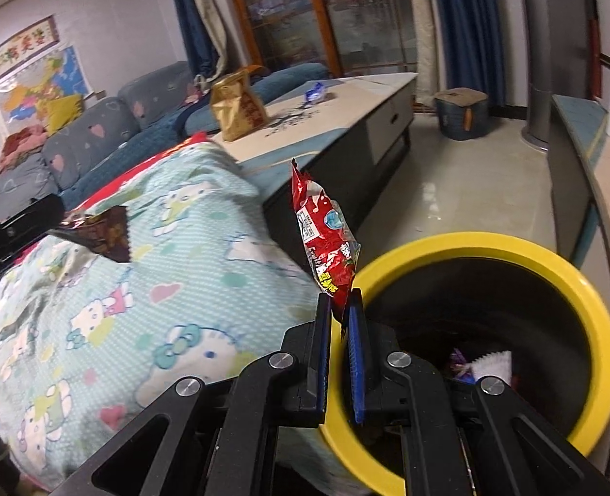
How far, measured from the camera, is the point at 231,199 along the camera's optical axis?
395 mm

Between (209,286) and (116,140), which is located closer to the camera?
(209,286)

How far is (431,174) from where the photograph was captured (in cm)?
127.8

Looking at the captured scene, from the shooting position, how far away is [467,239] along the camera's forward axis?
0.926 ft

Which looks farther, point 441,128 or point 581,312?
point 441,128

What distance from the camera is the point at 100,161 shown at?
6.949ft

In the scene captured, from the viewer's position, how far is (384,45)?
73.73 inches

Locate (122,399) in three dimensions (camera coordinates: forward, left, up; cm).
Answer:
(18.3, 14.8, -12.0)

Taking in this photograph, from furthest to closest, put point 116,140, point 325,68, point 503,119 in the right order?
point 116,140, point 325,68, point 503,119

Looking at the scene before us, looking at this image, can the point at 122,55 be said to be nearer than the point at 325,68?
No

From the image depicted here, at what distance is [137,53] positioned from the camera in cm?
239.0

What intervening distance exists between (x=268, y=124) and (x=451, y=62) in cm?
124.2

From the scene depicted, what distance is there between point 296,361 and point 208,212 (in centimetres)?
30.6

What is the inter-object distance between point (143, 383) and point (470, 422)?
0.222 m

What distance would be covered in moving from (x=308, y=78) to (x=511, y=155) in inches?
56.33

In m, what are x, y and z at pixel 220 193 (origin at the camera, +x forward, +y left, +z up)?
(0.391, 0.115, 0.073)

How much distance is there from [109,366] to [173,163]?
43.2 cm

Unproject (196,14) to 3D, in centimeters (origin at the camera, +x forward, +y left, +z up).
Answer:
(198.0, 106.4, 209.1)

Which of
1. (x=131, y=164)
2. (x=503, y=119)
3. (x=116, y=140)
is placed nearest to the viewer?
(x=503, y=119)

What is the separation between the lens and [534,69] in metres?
0.974

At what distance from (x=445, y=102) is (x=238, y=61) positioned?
6.572ft

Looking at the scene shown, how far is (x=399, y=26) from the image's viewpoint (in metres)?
1.693

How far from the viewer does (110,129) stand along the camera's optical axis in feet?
7.089
